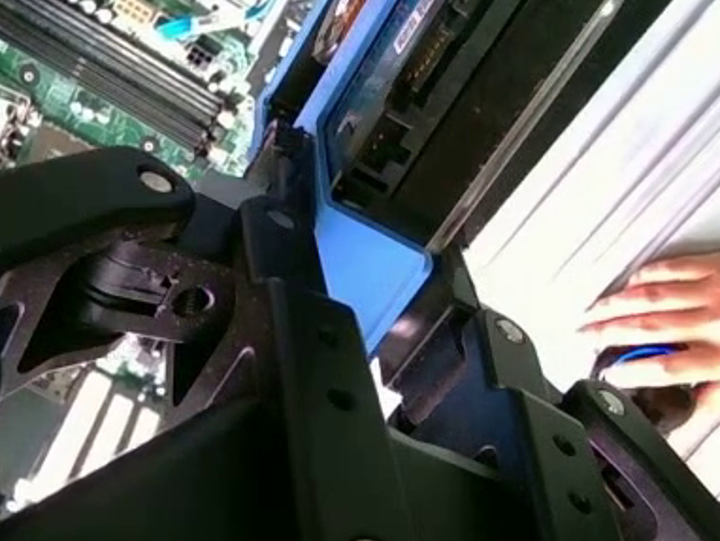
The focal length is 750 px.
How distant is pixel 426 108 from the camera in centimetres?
14.1

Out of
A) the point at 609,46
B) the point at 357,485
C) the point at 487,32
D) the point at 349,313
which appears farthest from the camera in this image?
the point at 609,46

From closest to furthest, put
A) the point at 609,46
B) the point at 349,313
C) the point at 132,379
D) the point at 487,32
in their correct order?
the point at 349,313 < the point at 487,32 < the point at 609,46 < the point at 132,379

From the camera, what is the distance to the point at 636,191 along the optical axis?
0.458 metres

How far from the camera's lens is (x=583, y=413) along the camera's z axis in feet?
0.394

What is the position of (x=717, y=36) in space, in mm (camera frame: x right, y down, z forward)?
(193, -127, 413)

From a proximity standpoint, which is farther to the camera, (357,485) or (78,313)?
(78,313)

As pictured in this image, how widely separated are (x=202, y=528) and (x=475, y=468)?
40 millimetres

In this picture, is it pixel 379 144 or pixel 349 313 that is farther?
pixel 379 144

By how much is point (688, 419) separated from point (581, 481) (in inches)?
16.89

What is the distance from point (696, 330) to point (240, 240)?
403 millimetres

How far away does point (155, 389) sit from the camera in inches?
20.20

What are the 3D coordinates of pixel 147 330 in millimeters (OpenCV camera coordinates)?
(-31, 9, 109)

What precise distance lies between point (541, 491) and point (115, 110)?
38.4 centimetres

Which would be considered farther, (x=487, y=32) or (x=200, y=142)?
(x=200, y=142)

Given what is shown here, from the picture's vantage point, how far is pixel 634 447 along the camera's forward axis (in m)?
0.115

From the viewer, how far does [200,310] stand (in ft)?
0.364

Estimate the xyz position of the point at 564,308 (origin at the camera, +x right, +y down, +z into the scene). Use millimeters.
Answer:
(134, 25, 499)

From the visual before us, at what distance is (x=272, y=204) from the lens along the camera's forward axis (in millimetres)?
120

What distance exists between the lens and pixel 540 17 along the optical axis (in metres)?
0.134

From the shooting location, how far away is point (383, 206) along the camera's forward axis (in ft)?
0.480

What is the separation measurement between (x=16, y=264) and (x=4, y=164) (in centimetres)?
39.4
